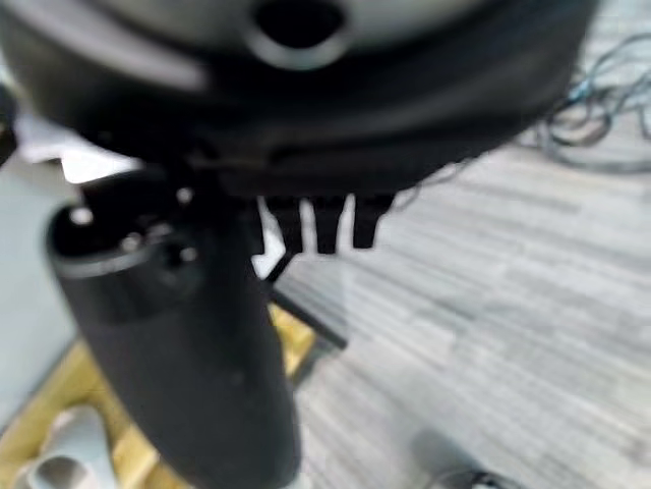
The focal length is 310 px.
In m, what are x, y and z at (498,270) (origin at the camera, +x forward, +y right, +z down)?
(0.593, 0.335, 0.033)

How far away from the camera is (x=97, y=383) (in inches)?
21.25

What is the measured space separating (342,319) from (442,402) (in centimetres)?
27.0

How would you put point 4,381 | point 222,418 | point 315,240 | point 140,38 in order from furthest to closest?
point 4,381 → point 315,240 → point 222,418 → point 140,38

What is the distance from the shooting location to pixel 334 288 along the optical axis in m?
0.777

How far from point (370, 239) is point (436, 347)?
53.2cm

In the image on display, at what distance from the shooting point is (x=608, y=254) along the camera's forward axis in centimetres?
51.3

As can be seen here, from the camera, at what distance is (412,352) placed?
0.605m

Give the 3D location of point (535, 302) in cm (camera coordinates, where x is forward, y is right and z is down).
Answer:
(53.9, 36.9, 8.5)

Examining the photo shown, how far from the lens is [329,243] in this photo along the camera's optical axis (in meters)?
0.126

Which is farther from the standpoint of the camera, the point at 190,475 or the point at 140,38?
the point at 190,475

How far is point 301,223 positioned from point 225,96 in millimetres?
62

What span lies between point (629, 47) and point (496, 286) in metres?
0.602

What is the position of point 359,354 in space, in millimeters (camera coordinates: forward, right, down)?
(661, 75, 216)

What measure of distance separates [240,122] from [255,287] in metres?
0.032

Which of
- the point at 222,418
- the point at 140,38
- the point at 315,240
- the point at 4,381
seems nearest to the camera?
the point at 140,38

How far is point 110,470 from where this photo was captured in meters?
0.460

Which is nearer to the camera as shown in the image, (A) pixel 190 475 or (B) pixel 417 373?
(A) pixel 190 475

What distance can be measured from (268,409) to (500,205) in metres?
0.707

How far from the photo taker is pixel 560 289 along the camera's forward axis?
528 mm

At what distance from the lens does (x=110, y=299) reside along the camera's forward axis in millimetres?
46

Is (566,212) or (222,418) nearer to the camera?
(222,418)

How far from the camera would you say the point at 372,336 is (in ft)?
2.178
